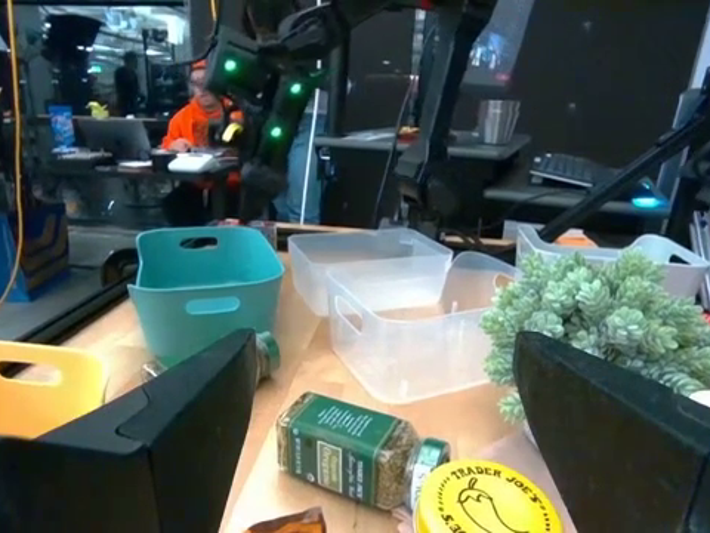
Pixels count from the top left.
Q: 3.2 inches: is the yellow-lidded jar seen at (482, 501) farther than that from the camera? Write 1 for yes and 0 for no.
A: 1
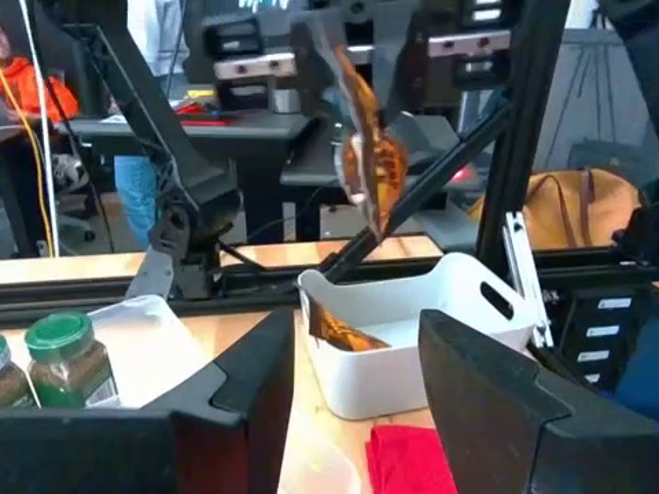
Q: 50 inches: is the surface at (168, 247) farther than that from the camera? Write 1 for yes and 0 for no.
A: 0
